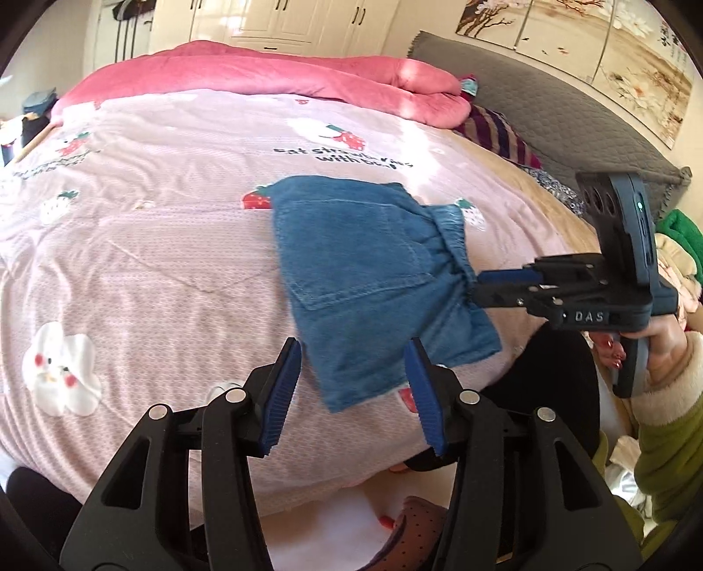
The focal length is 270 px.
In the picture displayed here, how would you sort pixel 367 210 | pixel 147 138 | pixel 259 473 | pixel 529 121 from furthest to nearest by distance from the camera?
pixel 529 121 → pixel 147 138 → pixel 367 210 → pixel 259 473

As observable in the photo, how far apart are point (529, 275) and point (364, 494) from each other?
567mm

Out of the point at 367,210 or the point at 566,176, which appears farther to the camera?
the point at 566,176

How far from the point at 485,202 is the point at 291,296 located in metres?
0.422

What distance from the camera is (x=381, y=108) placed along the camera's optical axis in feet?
2.424

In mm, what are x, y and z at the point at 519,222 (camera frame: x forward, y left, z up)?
(437, -322, 110)

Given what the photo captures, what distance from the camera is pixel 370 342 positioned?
159 mm

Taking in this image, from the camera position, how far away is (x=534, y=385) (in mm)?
234

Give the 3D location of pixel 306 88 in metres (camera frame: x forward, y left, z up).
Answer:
(0.618, 0.124, 0.544)

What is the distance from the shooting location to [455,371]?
214 mm

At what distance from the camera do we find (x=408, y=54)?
5.298 ft

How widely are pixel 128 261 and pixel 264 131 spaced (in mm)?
339

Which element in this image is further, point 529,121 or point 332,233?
point 529,121

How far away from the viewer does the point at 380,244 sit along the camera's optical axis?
19.4cm

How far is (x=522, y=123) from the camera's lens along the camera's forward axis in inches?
42.05

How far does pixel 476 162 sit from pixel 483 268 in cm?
47.5

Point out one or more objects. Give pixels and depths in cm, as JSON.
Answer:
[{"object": "grey headboard", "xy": [549, 114], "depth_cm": 91.3}, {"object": "pink quilt", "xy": [264, 75], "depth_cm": 55.0}]

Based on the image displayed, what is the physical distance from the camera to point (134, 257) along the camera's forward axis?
182 mm
